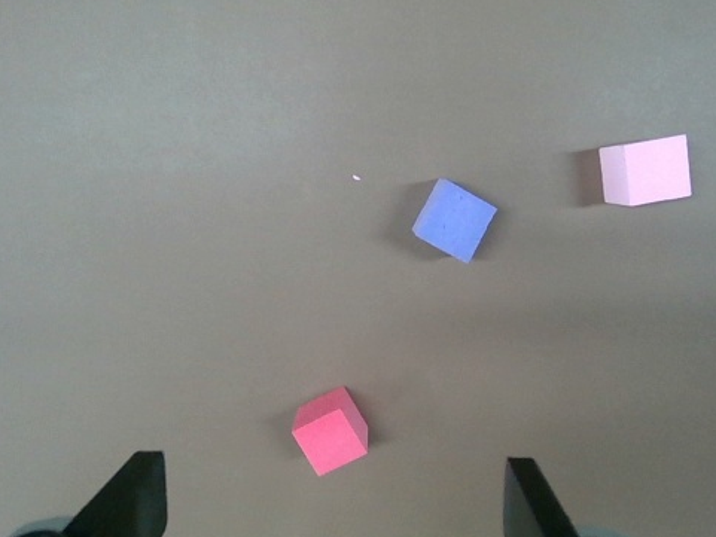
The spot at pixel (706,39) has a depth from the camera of 58.2 cm.
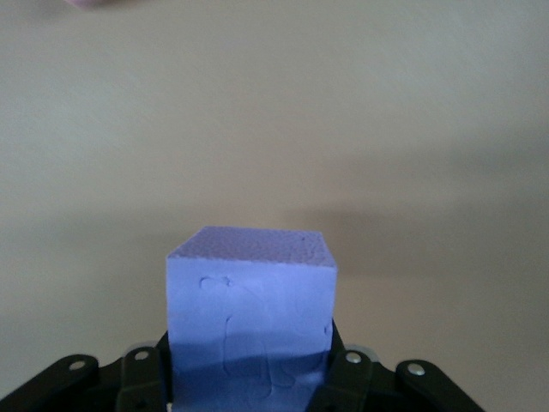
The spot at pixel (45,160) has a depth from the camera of 25.8 cm.
